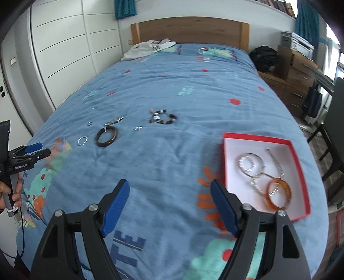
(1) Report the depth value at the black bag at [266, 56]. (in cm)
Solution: ~90.6cm
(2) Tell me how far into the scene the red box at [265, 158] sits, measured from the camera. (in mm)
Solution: ~256mm
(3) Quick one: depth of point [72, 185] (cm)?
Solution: ~25.6cm
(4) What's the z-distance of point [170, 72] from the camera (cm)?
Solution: ~66.9cm
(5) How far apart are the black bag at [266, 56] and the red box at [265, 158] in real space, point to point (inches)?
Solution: ~56.7in
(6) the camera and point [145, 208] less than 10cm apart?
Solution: No
